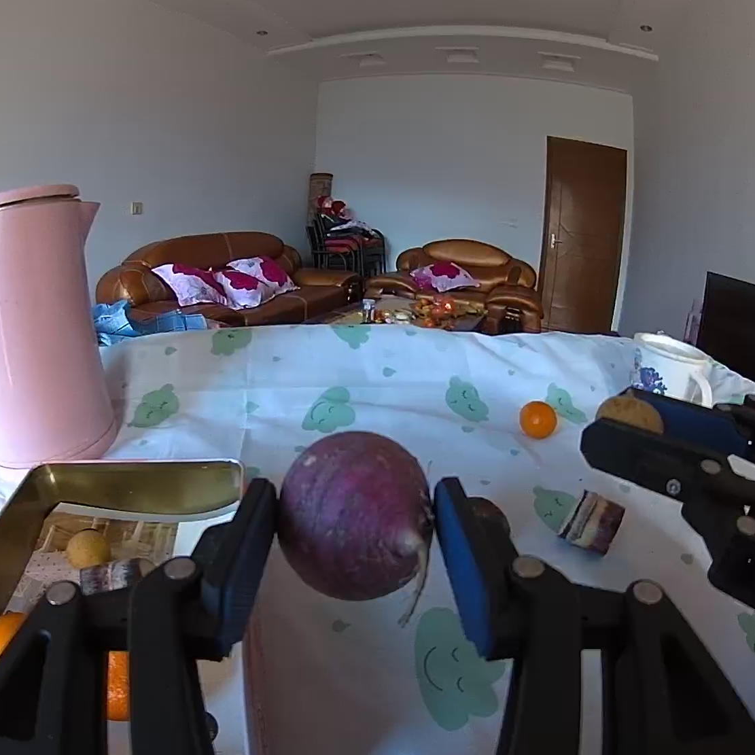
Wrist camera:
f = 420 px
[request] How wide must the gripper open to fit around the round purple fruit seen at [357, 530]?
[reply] ~4.3 centimeters
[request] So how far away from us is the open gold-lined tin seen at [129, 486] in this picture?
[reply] ~23.3 centimeters
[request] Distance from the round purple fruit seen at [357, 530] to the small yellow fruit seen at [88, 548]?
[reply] ~17.9 centimeters
